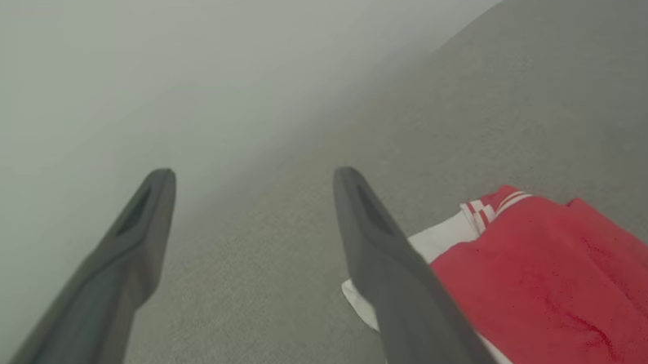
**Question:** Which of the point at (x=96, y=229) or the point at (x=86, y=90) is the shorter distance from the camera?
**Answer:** point at (x=86, y=90)

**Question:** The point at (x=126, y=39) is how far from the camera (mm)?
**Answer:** 402

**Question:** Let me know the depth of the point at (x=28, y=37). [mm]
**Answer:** 344

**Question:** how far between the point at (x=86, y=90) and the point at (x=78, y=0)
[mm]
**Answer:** 96

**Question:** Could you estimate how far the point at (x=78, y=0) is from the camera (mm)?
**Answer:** 355

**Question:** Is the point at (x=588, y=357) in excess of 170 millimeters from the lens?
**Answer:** Yes

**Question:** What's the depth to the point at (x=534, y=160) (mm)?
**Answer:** 384

